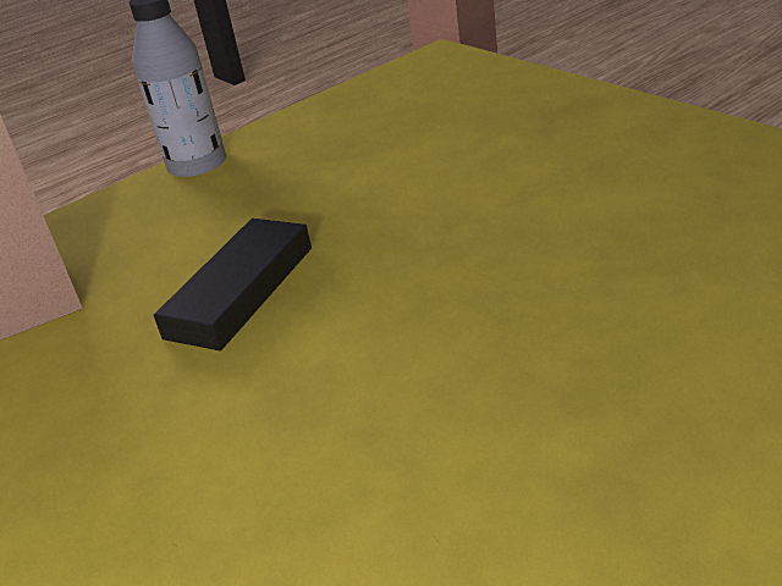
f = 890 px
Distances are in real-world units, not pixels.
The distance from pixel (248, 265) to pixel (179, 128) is 206mm.
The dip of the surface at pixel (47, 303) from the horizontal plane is 90 deg.
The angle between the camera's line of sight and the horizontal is 35 deg.
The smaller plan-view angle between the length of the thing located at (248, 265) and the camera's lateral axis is 65 deg.
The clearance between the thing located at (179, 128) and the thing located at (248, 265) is 141mm.
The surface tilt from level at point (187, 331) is 90 deg.
